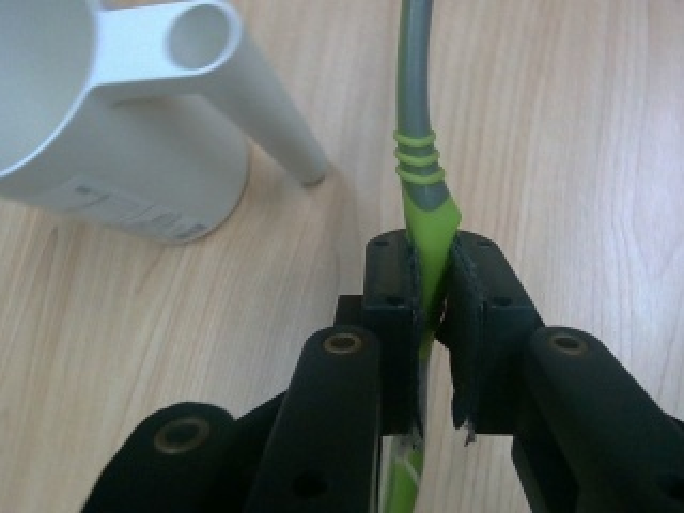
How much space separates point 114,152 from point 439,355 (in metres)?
0.138

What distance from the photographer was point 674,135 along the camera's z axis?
179mm

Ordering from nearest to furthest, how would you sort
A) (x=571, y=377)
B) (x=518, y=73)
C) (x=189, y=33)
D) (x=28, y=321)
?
(x=571, y=377), (x=189, y=33), (x=518, y=73), (x=28, y=321)

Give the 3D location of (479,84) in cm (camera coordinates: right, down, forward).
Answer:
(6.3, -7.8, 20.6)

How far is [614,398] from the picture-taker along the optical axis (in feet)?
0.188

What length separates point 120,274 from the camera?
238mm

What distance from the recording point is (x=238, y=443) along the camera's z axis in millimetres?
62

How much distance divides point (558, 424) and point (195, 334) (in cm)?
18.8

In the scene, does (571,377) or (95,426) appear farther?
(95,426)

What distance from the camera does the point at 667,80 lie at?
184 millimetres

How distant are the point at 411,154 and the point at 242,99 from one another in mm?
71

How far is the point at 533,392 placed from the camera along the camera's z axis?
0.067 m

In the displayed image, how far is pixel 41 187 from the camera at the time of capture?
14.7cm

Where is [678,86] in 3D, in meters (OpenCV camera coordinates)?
(0.142, -0.072, 0.182)

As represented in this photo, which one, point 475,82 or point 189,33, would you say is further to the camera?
point 475,82

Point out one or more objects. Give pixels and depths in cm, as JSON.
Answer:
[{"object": "long hollow handle", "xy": [242, 88], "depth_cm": 13.8}]

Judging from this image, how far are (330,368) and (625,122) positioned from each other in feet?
0.605

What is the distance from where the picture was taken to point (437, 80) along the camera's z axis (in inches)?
8.34
